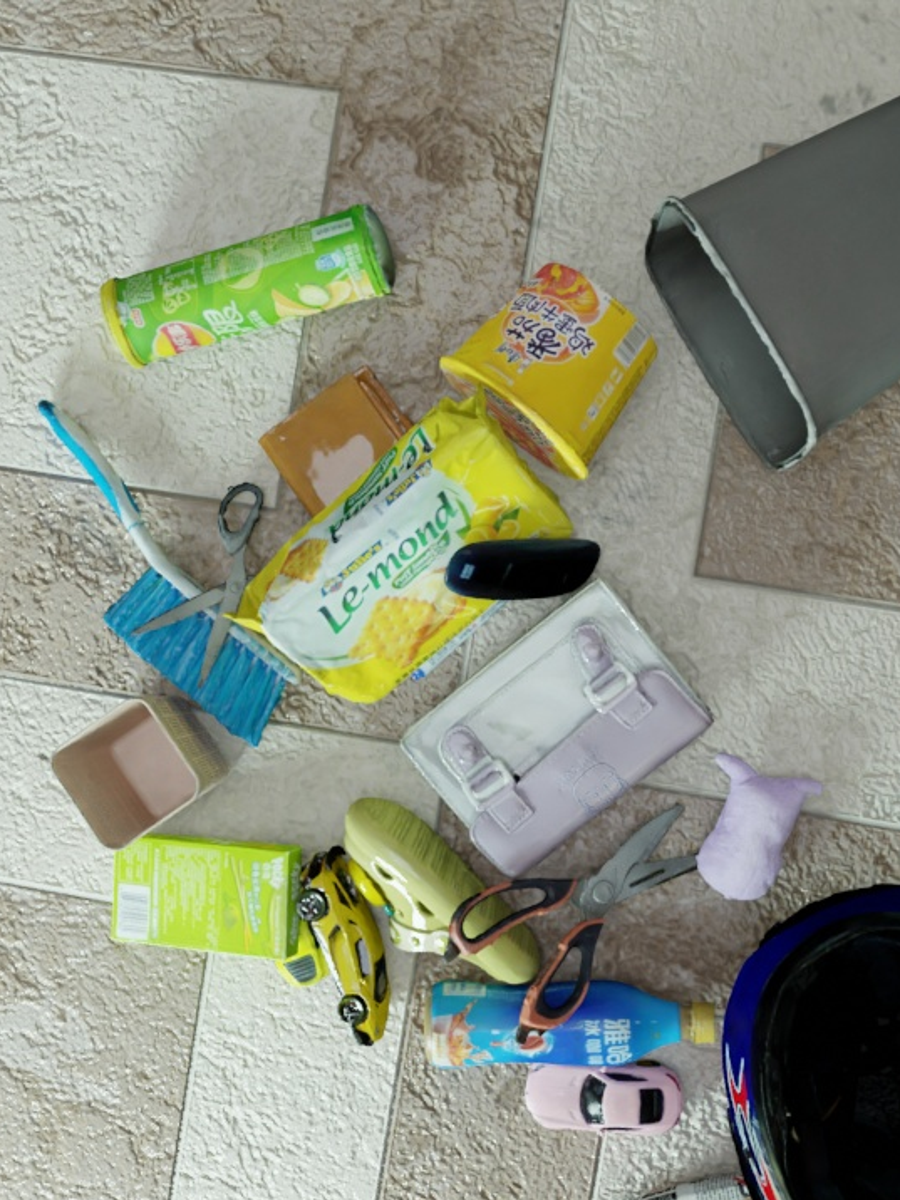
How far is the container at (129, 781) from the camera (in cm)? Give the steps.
Endpoints: (82, 816), (218, 726)
Real size ≈ 12.5 cm
Apparent size = √((218 − 82)² + (816 − 726)²) = 163 px
Focal length ≈ 1540 px
Distance = focal length × real size / apparent size = 1540 × 12.5 / 163 = 118.1 cm
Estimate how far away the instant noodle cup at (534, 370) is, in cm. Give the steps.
Endpoints: (445, 355), (587, 478)
Real size ≈ 13.9 cm
Apparent size = √((587 − 445)² + (478 − 355)²) = 188 px
Distance = focal length × real size / apparent size = 1540 × 13.9 / 188 = 113.9 cm
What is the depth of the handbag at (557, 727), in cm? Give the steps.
Endpoints: (451, 810), (658, 647)
Real size ≈ 19.7 cm
Apparent size = √((658 − 451)² + (810 − 647)²) = 263 px
Distance = focal length × real size / apparent size = 1540 × 19.7 / 263 = 115.4 cm
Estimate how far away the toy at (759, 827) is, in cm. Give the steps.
Endpoints: (767, 775), (729, 899)
Real size ≈ 9.9 cm
Apparent size = √((767 − 729)² + (899 − 775)²) = 130 px
Distance = focal length × real size / apparent size = 1540 × 9.9 / 130 = 117.3 cm
